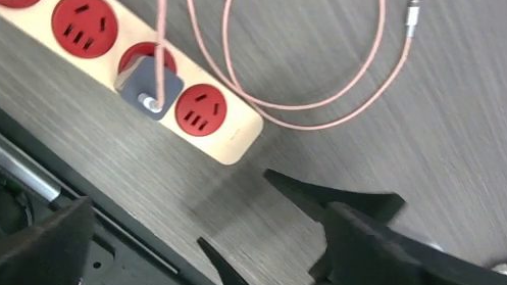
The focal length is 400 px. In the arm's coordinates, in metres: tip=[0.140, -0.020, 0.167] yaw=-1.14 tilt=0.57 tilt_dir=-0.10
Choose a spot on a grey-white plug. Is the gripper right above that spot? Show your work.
Grey-white plug: at (413, 8)
Spot straight below the gripper: (143, 107)
Gap right in the picture ≈ 0.222 m
Gap up in the picture ≈ 0.067 m
Picture right, in the arm's axes = (cos(yaw), sin(yaw)) = (cos(-1.14), sin(-1.14)) = (0.418, -0.909)
Picture up, in the arm's axes = (-sin(yaw), cos(yaw)) = (0.909, 0.418)
Move = gap right · picture right + gap up · picture up = 0.222 · (0.418, -0.909) + 0.067 · (0.909, 0.418) = (0.154, -0.174) m
Target = tip + move = (0.140, -0.020) + (0.154, -0.174) = (0.294, -0.194) m
Length of the move = √(0.154² + (-0.174)²) = 0.232 m
Lined up (within 0.02 m)? 0.232 ≥ 0.02, so no
